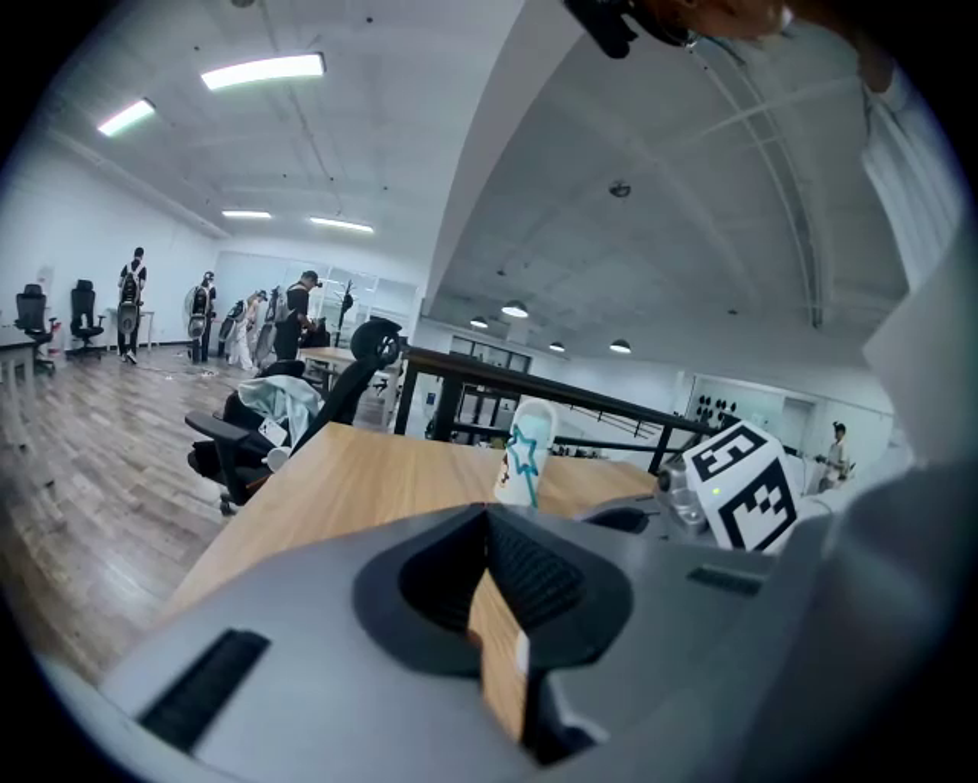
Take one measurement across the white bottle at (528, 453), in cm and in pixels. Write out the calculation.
True span ≈ 8.0 cm
Edge pixels: (506, 447), (546, 458)
Apparent span = √((546 − 506)² + (458 − 447)²) = 41 px
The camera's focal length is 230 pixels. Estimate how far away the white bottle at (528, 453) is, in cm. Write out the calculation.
Distance from the camera = focal length × true span / apparent span = 230 × 8.0 / 41 = 44.9 cm
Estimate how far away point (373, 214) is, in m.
3.748
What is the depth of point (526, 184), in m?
2.473
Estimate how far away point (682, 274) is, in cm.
320.5
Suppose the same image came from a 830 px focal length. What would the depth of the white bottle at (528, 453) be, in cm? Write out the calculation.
Distance from the camera = focal length × true span / apparent span = 830 × 8.0 / 41 = 162.0 cm
